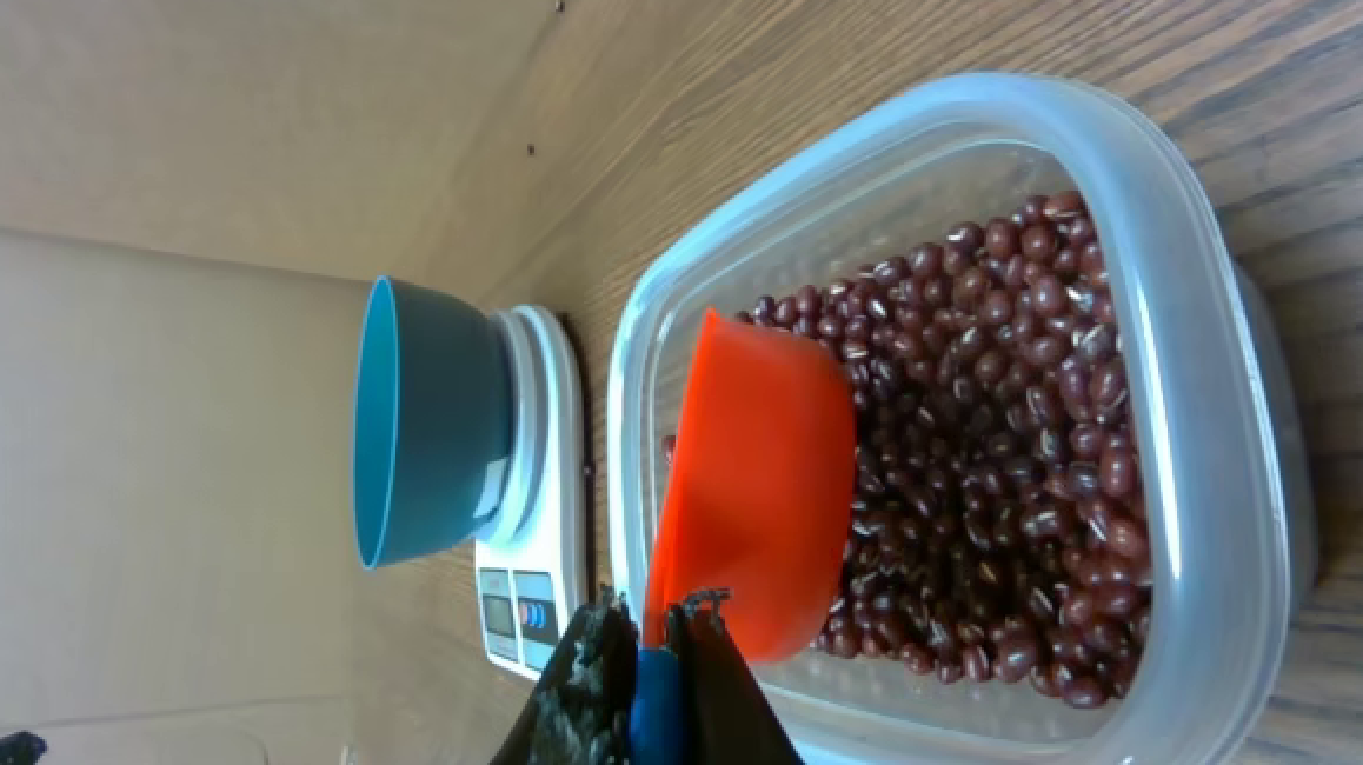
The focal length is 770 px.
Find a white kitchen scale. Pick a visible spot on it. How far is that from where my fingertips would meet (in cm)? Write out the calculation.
Where the fingertips would meet: at (670, 646), depth ≈ 9.5 cm
White kitchen scale: at (528, 549), depth ≈ 43.1 cm
Ahead = object depth - fingertip depth = 43.1 - 9.5 = 33.6 cm
Right of the fingertips ≈ -8.0 cm
Down from the fingertips ≈ 6.9 cm
Distance = √(ahead² + right² + down²) = √(33.6² + (-8.0)² + 6.9²) = 35.2 cm
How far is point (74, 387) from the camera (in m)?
0.996
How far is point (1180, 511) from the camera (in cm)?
8.8
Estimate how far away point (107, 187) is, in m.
0.825
